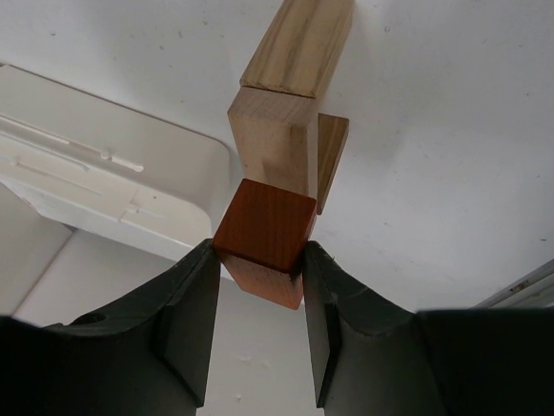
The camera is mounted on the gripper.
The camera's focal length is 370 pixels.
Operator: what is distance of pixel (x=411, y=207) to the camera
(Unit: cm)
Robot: 27.3
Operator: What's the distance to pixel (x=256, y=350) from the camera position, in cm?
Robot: 65.8
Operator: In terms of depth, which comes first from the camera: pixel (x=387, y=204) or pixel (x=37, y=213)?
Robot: pixel (x=387, y=204)
